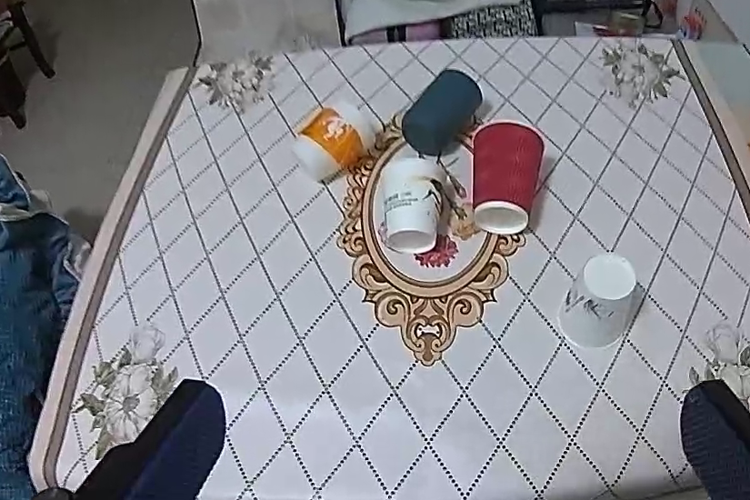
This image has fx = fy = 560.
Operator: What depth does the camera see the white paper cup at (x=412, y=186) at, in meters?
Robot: 0.630m.
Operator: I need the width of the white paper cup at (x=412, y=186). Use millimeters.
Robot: 71mm.
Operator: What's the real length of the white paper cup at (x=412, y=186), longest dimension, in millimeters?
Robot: 116mm.
